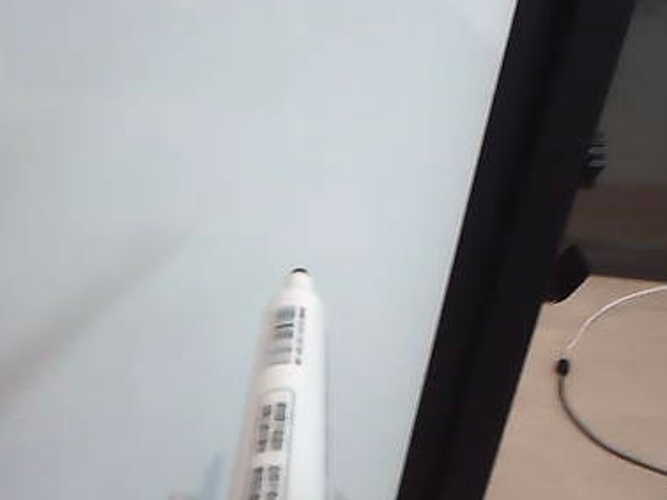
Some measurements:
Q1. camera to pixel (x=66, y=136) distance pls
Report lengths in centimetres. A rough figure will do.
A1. It's roughly 30 centimetres from the lens.

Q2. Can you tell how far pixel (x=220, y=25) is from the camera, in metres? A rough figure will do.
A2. About 0.29 metres.

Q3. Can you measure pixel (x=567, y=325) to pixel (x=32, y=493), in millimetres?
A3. It comes to 1778 millimetres.

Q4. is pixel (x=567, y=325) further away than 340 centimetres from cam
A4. No.

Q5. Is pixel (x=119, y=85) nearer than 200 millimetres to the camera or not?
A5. No.

